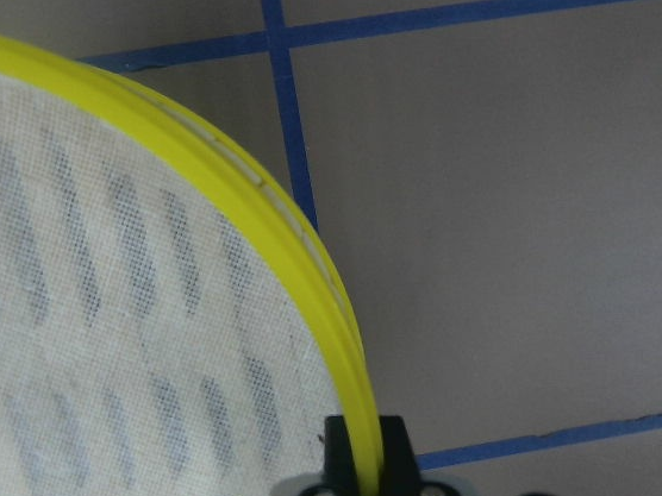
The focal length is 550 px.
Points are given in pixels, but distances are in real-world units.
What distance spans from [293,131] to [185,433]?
0.165 meters

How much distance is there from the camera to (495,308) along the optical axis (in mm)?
303

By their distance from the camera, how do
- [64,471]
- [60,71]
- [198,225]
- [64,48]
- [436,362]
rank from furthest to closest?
[436,362] → [64,48] → [64,471] → [198,225] → [60,71]

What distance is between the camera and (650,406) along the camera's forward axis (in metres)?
0.318

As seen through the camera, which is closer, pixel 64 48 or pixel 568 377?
pixel 64 48

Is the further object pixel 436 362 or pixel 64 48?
pixel 436 362

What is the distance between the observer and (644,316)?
31.0 centimetres

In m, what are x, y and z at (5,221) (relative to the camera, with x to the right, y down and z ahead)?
(-0.091, -0.007, 0.152)

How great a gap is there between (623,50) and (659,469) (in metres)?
0.240

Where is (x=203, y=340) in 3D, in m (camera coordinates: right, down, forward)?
(-0.037, 0.027, 0.159)

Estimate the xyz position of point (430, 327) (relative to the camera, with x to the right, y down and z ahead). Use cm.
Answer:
(5.4, 4.4, 30.2)

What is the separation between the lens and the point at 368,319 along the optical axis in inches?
11.79

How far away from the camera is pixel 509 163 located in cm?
29.1

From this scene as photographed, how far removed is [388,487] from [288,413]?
46mm

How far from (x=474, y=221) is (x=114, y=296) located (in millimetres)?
197

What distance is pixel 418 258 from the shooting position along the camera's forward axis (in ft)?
0.971

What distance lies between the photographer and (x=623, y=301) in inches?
12.11

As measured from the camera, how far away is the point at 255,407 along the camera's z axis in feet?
0.532

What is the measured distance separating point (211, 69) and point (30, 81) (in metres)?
0.171

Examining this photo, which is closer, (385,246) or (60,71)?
(60,71)

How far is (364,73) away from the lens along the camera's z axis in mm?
279

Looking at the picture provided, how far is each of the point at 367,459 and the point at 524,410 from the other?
0.709ft

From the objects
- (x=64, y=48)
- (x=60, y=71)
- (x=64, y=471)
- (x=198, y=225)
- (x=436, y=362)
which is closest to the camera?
(x=60, y=71)
